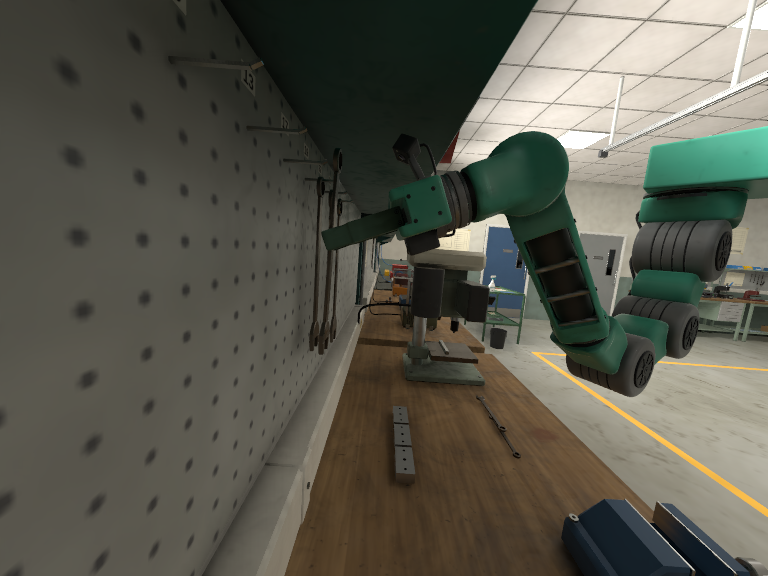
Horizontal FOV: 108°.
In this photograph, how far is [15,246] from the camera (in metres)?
0.09

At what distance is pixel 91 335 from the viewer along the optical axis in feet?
0.40

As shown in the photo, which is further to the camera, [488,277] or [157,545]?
[488,277]

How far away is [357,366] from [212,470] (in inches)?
37.27

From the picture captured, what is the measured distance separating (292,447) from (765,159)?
816mm

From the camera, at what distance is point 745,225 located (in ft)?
20.68

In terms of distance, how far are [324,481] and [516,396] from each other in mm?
727

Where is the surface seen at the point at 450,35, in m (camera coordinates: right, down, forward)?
(0.050, -0.189, 0.211)

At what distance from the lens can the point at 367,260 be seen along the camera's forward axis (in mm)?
2011

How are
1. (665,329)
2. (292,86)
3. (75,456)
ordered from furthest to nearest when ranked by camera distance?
(665,329)
(292,86)
(75,456)

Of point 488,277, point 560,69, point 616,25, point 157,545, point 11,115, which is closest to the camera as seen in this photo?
point 11,115

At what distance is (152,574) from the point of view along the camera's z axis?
6.57 inches

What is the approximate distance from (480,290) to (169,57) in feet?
2.87

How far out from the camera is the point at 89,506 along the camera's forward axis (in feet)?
0.41

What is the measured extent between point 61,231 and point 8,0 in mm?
71

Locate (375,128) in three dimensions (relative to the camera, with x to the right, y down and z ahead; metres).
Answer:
(-0.012, -0.217, 0.383)

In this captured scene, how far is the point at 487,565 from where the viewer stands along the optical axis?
0.44m

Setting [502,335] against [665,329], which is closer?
[665,329]

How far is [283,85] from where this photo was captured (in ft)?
0.97

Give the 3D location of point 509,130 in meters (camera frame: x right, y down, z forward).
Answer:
(1.801, -2.260, 4.042)

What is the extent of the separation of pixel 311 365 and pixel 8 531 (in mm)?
439

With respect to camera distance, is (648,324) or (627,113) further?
(627,113)

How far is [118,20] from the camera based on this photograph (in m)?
0.12
